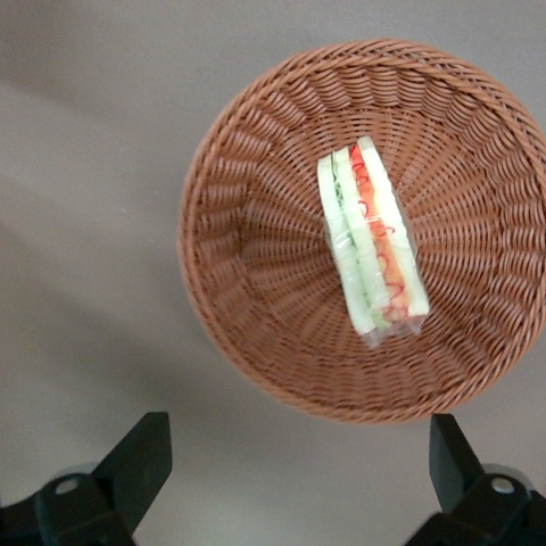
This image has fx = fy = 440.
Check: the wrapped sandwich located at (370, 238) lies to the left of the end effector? No
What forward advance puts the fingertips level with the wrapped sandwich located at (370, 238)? 12.9 cm
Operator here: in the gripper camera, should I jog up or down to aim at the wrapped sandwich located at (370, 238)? Up
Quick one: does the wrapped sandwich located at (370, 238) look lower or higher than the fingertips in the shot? Higher
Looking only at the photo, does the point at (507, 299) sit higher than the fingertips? Yes
